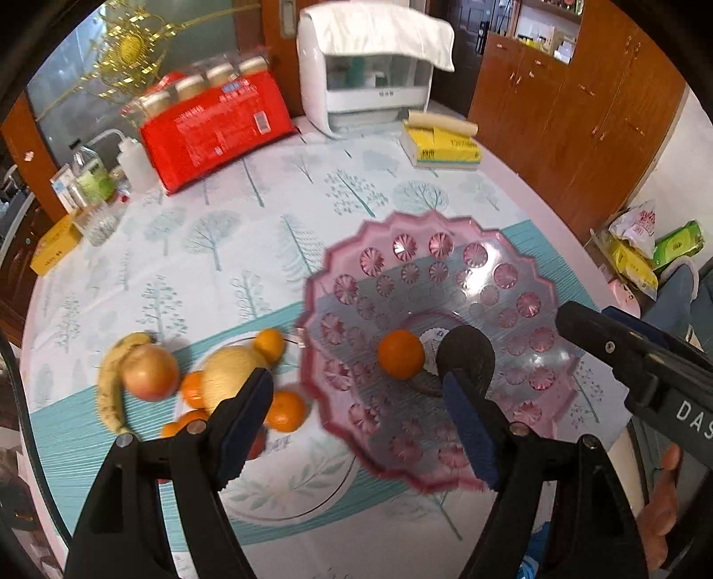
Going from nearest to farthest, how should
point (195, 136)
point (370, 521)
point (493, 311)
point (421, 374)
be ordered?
1. point (370, 521)
2. point (421, 374)
3. point (493, 311)
4. point (195, 136)

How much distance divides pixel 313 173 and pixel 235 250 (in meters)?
0.194

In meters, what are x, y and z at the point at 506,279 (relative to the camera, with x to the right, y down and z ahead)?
(0.173, -0.026, 0.278)

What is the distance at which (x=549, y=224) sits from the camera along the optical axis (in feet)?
1.292

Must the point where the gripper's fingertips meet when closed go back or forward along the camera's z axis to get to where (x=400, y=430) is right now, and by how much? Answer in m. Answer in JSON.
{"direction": "forward", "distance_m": 0.080}

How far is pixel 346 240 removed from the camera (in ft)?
0.859

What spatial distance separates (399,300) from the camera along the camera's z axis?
0.296 metres

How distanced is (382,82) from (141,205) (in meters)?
0.533

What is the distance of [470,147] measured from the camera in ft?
1.354

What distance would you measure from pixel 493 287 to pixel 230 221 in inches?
14.59

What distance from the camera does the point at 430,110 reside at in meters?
2.263

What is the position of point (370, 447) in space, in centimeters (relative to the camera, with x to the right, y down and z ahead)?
(1.1, 10.4, 17.5)

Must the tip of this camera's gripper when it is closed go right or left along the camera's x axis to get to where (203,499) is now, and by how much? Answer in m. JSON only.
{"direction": "left", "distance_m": 0.036}

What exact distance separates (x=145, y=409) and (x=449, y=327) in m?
0.365

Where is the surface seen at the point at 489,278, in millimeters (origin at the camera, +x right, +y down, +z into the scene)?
(156, -27, 288)

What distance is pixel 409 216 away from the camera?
0.930 feet

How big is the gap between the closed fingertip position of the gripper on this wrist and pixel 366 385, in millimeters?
114

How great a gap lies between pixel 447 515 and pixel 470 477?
0.276ft

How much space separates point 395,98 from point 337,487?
61.8cm

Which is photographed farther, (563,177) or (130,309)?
(563,177)

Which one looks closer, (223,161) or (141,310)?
(141,310)

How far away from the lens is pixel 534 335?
249 mm

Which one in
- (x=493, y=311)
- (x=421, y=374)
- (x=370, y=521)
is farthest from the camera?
(x=493, y=311)

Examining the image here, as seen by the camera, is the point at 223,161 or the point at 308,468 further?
the point at 223,161

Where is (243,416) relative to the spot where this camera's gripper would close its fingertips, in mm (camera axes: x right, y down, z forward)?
(-37, 3, -51)

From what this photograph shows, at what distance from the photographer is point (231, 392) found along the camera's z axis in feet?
0.632

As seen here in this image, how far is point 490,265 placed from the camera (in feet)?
0.939
